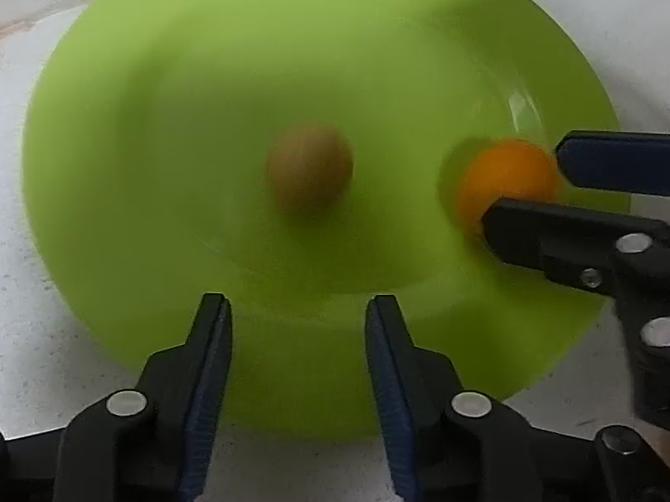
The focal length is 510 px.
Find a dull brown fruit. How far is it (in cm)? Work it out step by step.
Position in the image: (311, 166)
Endpoints: (309, 123), (309, 214)
Size in pixels = 214 - 123 = 91 px
Real size ≈ 2.7 cm
Distance = focal length × real size / size in pixels = 510 × 2.7 / 91 = 15.1 cm
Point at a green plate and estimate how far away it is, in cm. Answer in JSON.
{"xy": [242, 35], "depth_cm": 20.1}
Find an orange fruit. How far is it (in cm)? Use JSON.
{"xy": [509, 169], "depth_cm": 14.2}
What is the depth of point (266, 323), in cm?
13.8
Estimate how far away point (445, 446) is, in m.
0.071
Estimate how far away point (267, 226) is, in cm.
16.0
